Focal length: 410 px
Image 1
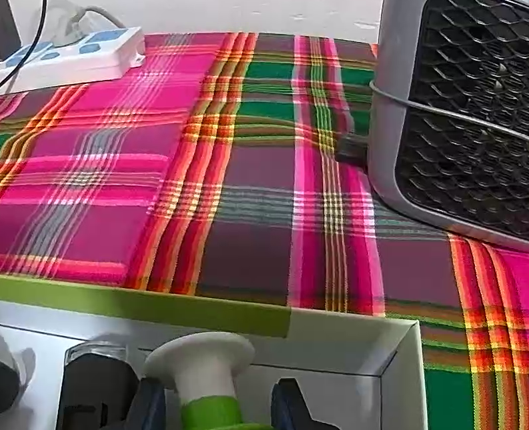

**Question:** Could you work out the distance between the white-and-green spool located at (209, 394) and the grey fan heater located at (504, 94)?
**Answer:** ~5.8 inches

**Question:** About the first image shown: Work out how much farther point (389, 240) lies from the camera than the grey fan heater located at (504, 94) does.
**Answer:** ~1.9 inches

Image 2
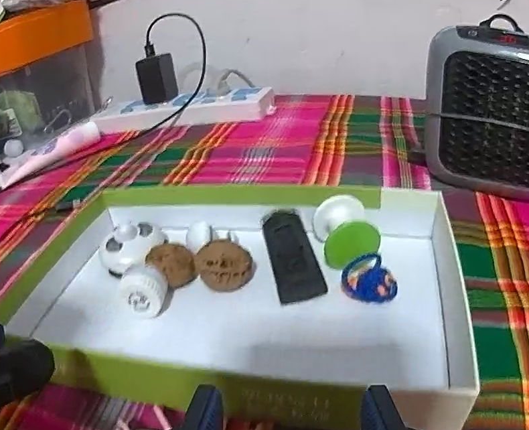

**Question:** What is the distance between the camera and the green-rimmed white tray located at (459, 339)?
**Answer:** ~6.3 inches

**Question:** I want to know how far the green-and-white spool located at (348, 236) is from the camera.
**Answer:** ~8.8 inches

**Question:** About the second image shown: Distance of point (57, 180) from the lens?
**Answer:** ~17.0 inches

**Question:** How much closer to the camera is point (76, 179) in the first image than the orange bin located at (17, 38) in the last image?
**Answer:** 10.5 inches

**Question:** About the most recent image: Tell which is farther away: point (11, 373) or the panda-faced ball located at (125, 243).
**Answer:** The panda-faced ball located at (125, 243)

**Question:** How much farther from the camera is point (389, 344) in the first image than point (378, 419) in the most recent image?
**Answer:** 1.1 inches

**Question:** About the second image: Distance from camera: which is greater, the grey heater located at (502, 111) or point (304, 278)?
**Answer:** The grey heater located at (502, 111)

